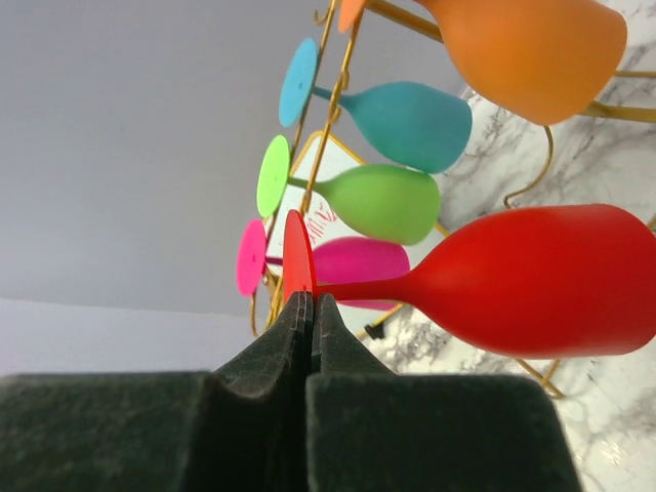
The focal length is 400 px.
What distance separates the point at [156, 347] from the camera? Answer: 988mm
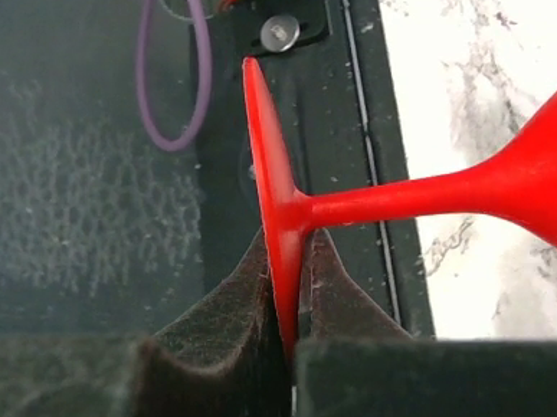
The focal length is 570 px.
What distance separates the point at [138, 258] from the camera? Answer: 416mm
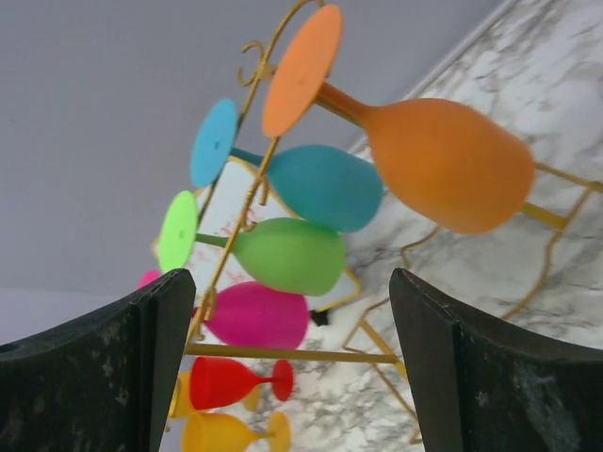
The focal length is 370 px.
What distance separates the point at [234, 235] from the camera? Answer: 254mm
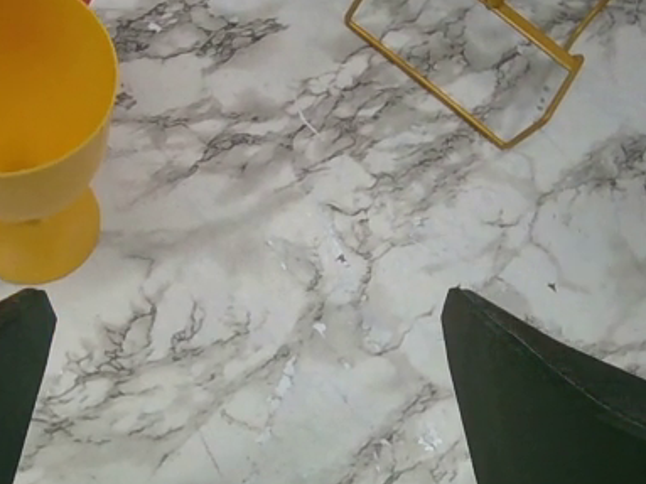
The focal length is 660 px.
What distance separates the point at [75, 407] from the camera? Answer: 349mm
